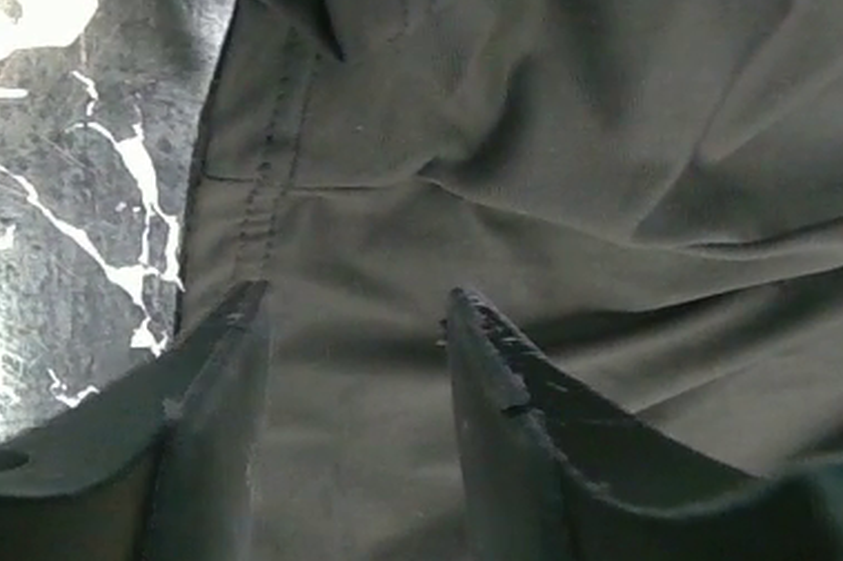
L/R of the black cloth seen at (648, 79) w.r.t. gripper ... Right.
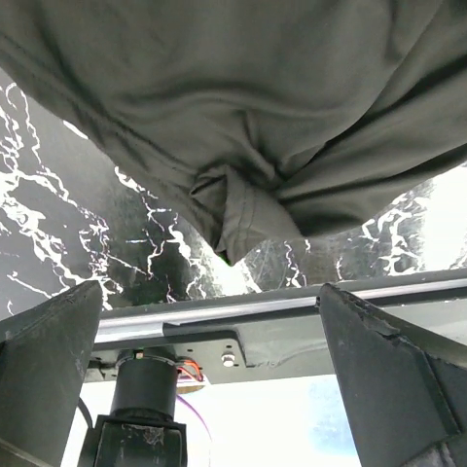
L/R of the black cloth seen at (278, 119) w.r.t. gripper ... Right.
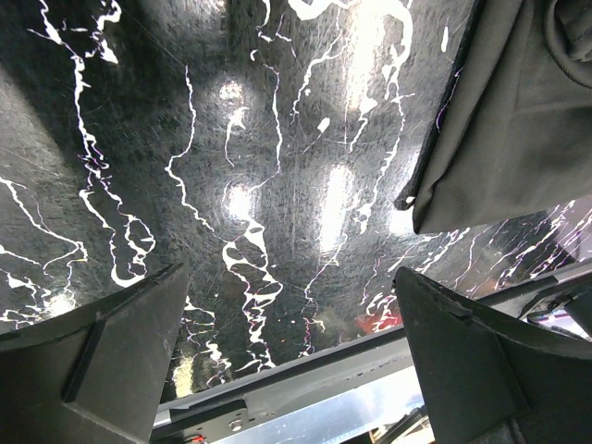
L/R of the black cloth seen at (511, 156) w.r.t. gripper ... Right.
